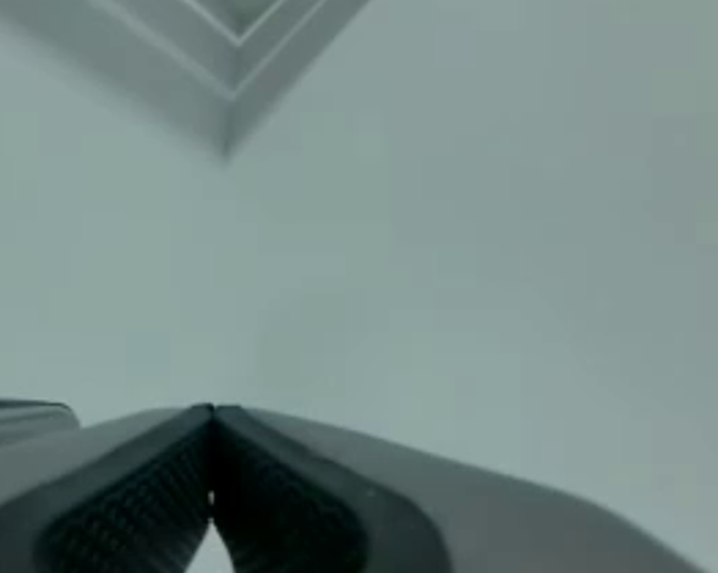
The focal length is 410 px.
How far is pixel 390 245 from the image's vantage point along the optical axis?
64.2cm

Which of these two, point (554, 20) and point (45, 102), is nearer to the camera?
point (45, 102)

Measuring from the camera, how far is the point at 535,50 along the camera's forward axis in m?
0.593

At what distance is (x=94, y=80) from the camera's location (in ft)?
1.724

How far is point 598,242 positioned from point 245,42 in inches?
34.24

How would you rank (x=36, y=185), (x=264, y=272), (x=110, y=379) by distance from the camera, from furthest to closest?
1. (x=264, y=272)
2. (x=110, y=379)
3. (x=36, y=185)

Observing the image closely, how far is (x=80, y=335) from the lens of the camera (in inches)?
20.06

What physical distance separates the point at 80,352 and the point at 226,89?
66.7cm

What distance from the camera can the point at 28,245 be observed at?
0.434 metres

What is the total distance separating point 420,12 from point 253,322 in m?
0.648

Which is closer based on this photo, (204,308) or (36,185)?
(36,185)

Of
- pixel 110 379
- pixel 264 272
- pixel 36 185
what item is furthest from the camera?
pixel 264 272

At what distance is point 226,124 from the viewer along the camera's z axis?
0.841 meters

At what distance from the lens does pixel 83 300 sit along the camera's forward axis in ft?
1.685

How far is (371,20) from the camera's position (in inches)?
28.94

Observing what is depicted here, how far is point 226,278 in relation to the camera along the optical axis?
2.485 ft

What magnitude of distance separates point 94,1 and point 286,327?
68.0 centimetres

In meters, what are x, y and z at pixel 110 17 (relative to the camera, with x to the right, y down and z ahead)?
(-0.425, -0.484, 0.549)

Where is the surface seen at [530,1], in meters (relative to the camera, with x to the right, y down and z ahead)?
(0.316, -0.448, 0.606)

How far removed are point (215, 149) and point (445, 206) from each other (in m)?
0.491

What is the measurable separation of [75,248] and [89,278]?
0.051 m

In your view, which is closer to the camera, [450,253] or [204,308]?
[450,253]

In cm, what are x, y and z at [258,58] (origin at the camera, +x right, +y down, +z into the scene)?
(-21.0, -52.8, 85.1)
